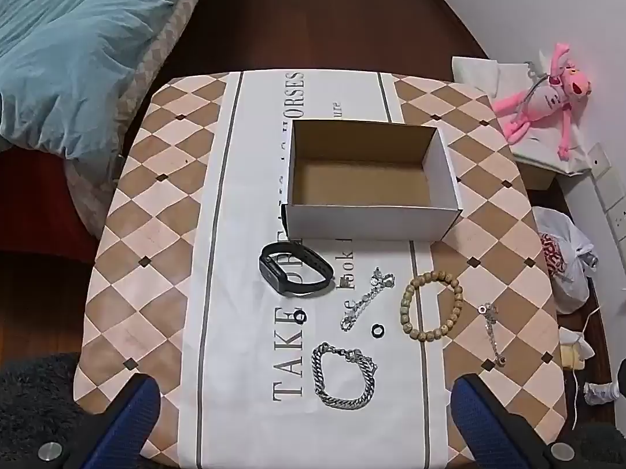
Hey, can you tell me if the black watch is wider than 10 cm?
No.
Which way, up or down in the image, would the black watch have to slide to end up at the box at (359, 181)?
Up.
